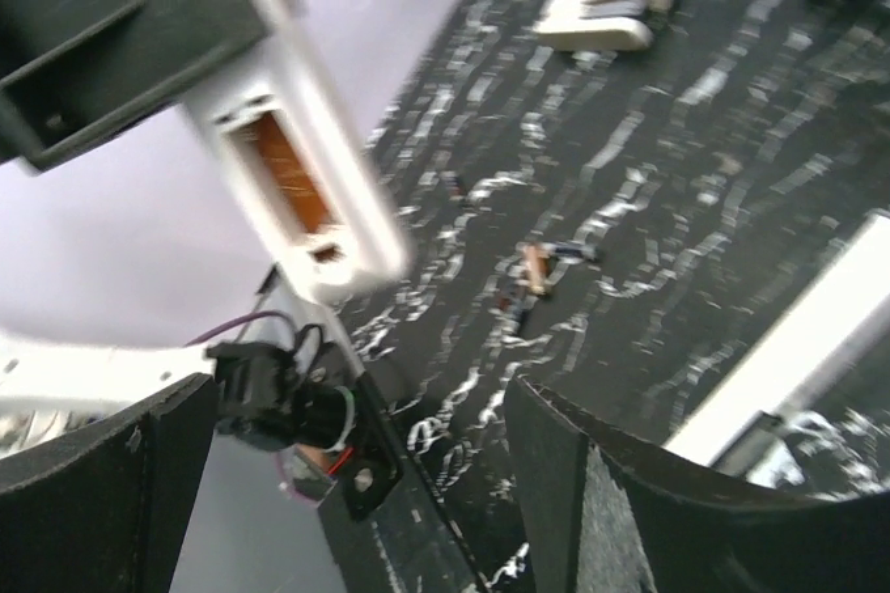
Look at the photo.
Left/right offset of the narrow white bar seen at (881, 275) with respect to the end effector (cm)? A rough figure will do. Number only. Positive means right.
23

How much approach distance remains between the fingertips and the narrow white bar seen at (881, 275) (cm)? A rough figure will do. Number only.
9

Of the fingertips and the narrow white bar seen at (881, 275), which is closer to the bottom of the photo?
the fingertips

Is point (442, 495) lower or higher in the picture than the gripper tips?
lower

